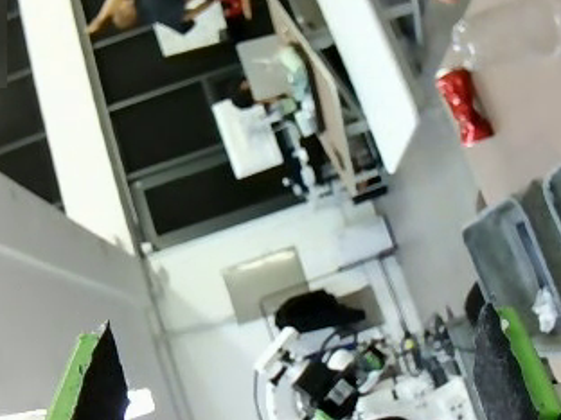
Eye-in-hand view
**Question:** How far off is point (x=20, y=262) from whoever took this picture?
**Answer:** 11.0 feet

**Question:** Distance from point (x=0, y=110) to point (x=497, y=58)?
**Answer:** 16.5 feet

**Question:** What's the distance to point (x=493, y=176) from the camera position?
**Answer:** 3.5 feet

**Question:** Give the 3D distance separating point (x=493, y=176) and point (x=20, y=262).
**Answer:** 9.5 feet

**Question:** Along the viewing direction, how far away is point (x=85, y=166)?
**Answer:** 16.9 feet

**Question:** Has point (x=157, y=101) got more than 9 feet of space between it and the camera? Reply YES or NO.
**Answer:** YES

